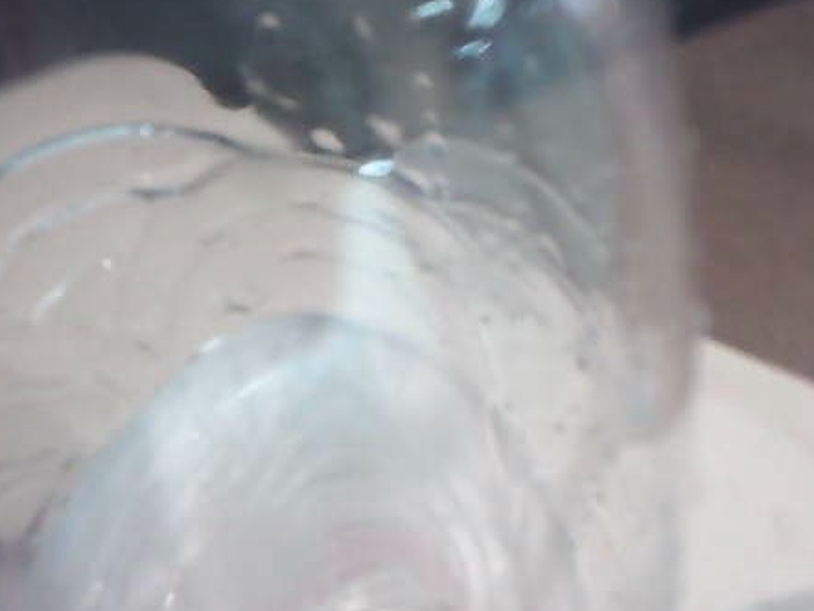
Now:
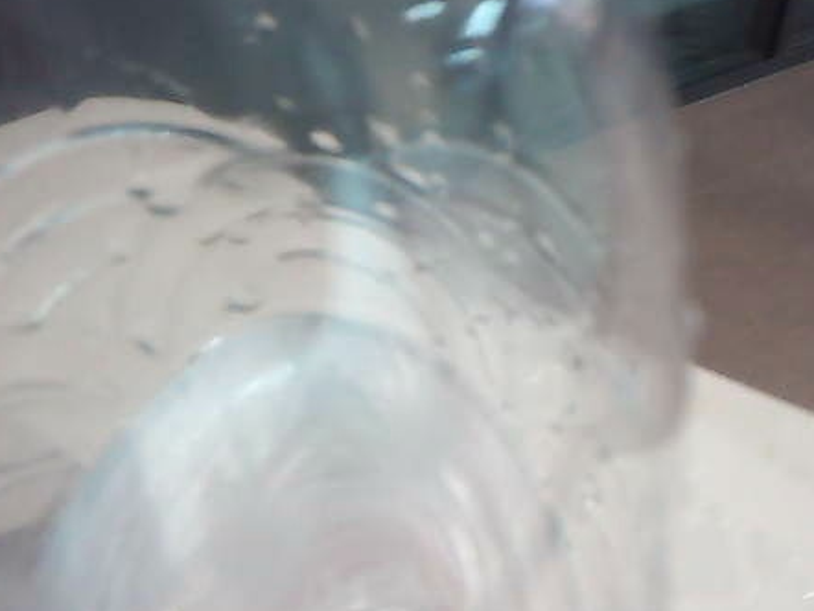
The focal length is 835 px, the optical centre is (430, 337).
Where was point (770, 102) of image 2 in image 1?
[770, 37]
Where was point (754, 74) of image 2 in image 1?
[753, 8]
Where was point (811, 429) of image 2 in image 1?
out of view
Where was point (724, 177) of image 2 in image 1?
[723, 117]
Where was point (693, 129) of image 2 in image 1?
[690, 70]
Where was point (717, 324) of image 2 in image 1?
[716, 269]
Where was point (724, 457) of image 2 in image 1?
[743, 434]
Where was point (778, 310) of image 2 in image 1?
[777, 253]
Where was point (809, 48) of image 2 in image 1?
out of view
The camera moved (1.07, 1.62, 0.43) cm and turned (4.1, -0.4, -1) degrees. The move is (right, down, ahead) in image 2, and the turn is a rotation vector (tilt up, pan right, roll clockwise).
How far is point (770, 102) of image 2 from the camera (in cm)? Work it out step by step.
Same point in image 1: (770, 37)
Lens distortion: small
Corrected for the turn = (770, 37) rotated by (-4.1, 0.4, 1) degrees = (774, 108)
Parallax in y = 108 - 102 = 6 px, too small to triangulate
Depth by eye ≈ 218.2 cm
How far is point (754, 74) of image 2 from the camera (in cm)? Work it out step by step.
Same point in image 1: (753, 8)
Lens distortion: small
Corrected for the turn = (753, 8) rotated by (-4.1, 0.4, 1) degrees = (757, 80)
Parallax in y = 80 - 74 = 6 px, too small to triangulate
Depth by eye ≈ 223.9 cm
